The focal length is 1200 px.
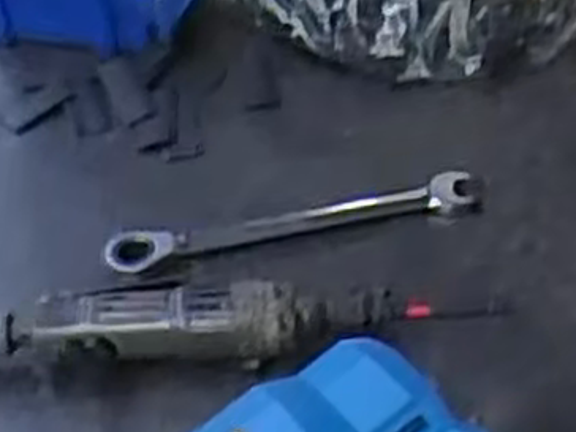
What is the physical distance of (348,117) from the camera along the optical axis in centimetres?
82.0

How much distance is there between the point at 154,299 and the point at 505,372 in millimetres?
193

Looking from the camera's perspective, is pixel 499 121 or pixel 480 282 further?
pixel 499 121

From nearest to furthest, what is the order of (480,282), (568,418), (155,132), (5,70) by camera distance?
(568,418)
(480,282)
(155,132)
(5,70)

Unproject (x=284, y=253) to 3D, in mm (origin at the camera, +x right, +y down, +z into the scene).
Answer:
(-2, 22, 712)

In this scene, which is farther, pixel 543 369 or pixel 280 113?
pixel 280 113

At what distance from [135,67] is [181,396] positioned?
0.309m

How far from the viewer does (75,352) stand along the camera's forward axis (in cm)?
65.3

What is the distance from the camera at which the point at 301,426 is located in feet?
1.023

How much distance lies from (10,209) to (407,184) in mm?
259

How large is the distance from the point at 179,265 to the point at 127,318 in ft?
0.215

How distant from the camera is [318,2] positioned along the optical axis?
84.3 centimetres

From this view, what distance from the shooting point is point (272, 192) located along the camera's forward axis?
2.516 ft

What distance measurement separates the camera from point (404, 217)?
737mm

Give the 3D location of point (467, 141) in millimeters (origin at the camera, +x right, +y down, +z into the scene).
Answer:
(116, -48, 775)

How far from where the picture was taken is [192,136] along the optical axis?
820 millimetres

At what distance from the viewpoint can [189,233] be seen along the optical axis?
733 millimetres

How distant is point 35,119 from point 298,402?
56.9 cm

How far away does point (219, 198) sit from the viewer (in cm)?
77.1

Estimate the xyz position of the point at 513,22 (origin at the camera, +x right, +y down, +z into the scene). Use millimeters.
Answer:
(157, -135, 839)

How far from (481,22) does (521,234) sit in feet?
0.618

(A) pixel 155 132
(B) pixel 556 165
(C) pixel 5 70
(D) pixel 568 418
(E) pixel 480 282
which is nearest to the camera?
(D) pixel 568 418

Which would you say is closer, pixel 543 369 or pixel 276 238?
pixel 543 369
